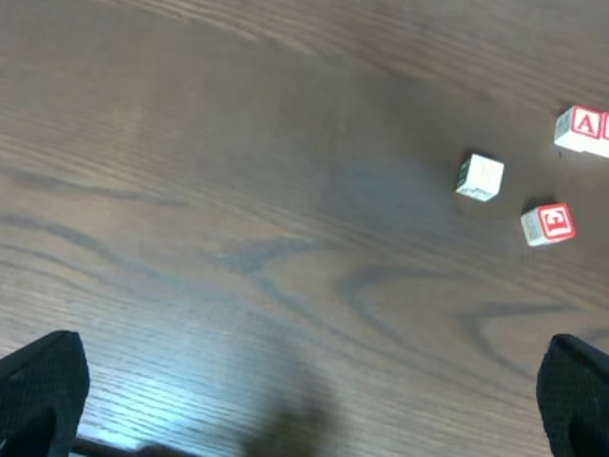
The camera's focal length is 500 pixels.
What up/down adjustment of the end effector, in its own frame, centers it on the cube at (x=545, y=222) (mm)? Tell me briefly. Move 148 mm down.
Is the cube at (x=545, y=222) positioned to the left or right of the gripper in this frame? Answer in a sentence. Relative to the gripper, the cube at (x=545, y=222) is on the right.
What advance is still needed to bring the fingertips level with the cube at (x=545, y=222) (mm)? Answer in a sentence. Ignoring sideways offset, the cube at (x=545, y=222) is ahead of the fingertips along the gripper's axis by 303 mm.
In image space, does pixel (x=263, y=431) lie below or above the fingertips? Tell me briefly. Pixel (x=263, y=431) appears below the fingertips in the picture.
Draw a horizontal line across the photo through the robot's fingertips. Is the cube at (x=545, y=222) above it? Yes.
